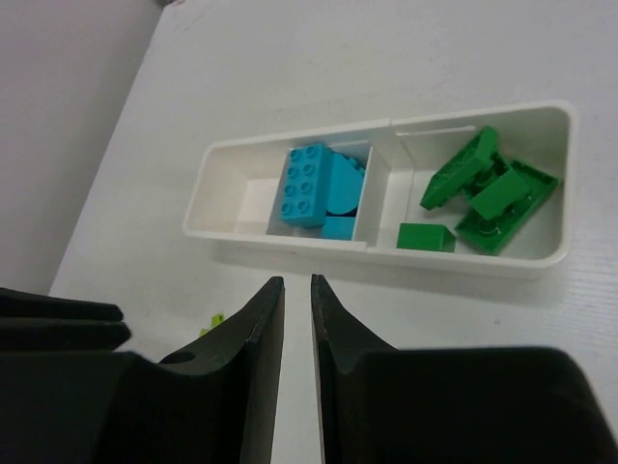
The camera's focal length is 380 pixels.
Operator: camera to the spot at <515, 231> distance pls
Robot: 25.1 cm
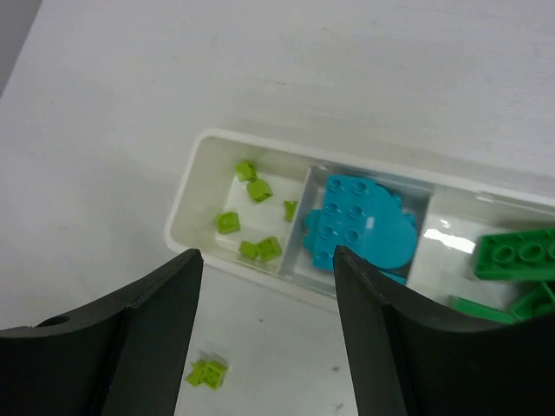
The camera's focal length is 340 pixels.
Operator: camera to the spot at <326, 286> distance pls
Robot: 27.3 cm
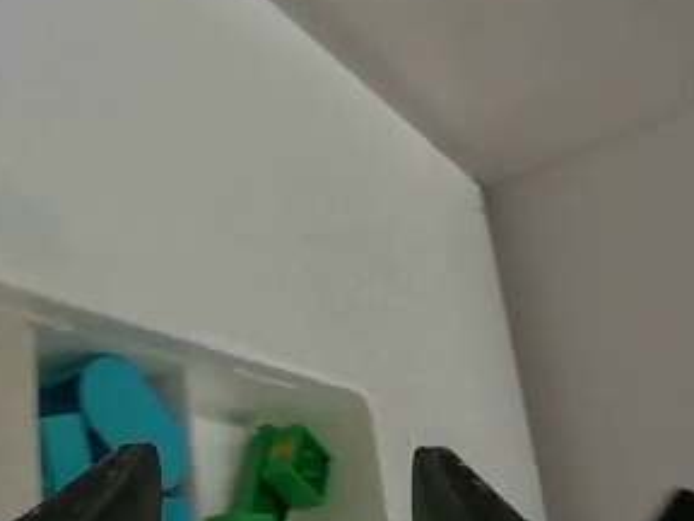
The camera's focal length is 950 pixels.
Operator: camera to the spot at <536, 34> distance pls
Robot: 83.5 cm
